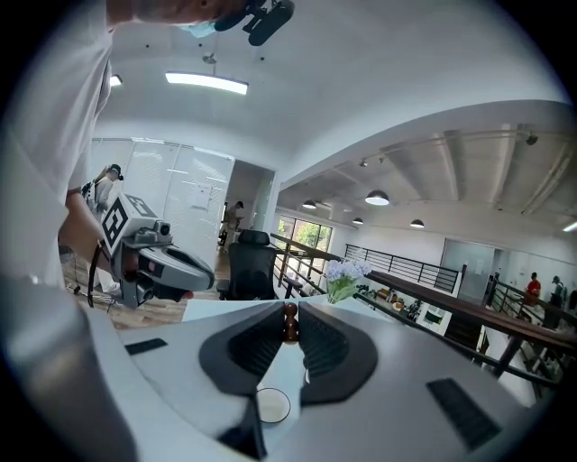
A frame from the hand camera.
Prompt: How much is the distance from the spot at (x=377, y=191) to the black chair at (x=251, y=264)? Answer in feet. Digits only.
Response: 8.9

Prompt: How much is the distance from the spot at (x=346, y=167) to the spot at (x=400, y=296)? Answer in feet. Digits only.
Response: 15.5

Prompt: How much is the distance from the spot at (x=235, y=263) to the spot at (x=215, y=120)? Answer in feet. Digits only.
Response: 9.3

